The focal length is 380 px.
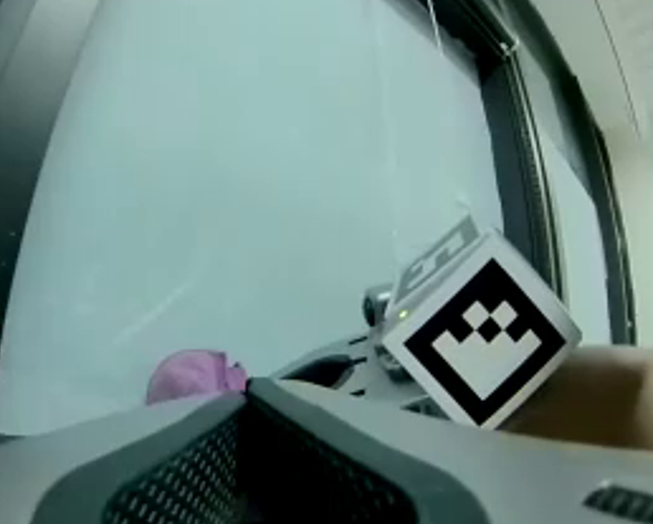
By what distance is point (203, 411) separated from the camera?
0.097 metres

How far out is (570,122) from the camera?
1981 mm

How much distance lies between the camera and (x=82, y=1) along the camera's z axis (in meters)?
0.150

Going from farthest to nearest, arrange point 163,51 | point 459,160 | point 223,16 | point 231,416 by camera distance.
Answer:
point 459,160
point 223,16
point 163,51
point 231,416

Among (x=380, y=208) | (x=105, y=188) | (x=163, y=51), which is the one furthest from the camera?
(x=380, y=208)

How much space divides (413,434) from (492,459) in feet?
0.062

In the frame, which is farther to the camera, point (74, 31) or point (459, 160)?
point (459, 160)

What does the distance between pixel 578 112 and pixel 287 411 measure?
275.4 centimetres

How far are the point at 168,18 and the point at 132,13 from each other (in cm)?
3.5

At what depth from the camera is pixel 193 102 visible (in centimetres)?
28.8

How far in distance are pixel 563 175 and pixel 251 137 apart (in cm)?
146.1

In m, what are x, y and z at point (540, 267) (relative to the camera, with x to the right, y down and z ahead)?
(0.399, 0.017, 0.700)

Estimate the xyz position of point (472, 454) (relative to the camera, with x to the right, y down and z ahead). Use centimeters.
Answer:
(3.2, 4.1, 8.0)

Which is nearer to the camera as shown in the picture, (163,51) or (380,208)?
(163,51)

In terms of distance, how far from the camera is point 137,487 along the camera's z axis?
0.209 feet

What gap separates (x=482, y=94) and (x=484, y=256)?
0.802 meters

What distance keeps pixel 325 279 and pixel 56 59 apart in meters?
0.294

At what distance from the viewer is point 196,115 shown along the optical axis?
0.948ft

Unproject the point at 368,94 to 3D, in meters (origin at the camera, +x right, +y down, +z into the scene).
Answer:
(0.061, -0.217, 0.479)

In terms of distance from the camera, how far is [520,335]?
0.530 ft

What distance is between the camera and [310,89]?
1.304 ft

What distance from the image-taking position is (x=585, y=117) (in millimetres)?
2123

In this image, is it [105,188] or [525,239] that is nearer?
[105,188]
